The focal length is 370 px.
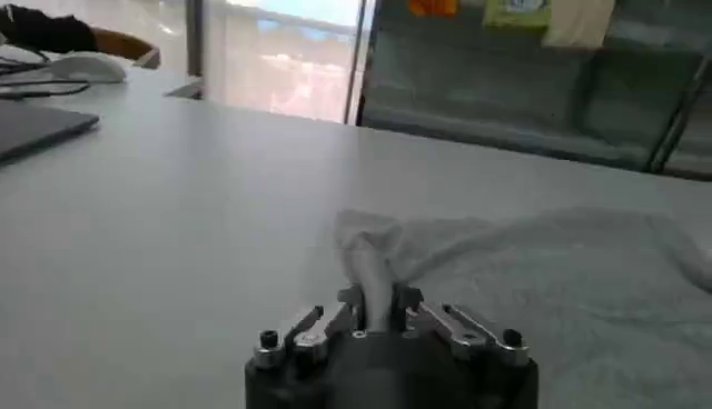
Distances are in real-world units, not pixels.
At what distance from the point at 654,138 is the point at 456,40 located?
2.462 feet

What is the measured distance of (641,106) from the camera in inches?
47.84

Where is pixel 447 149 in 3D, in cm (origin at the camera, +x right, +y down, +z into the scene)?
(13.0, -8.6, 52.8)

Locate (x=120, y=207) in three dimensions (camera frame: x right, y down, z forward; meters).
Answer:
(-0.175, -0.001, 0.270)

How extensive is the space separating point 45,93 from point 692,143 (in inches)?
69.39

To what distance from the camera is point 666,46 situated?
45.03 inches

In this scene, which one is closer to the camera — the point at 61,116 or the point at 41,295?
the point at 41,295

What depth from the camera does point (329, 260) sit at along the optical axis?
248 millimetres

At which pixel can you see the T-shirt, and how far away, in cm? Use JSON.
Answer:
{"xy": [555, 278], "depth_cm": 24.9}

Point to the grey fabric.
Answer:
(373, 272)

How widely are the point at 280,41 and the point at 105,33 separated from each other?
0.685m

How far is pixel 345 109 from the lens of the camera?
67.24 inches

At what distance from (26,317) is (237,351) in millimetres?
101

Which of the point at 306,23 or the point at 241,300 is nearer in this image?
the point at 241,300

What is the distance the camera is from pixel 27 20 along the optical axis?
127.2cm

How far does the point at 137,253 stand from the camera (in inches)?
8.85

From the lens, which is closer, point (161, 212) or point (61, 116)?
point (161, 212)

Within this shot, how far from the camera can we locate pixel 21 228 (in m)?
0.231

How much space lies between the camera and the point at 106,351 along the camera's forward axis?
162 millimetres
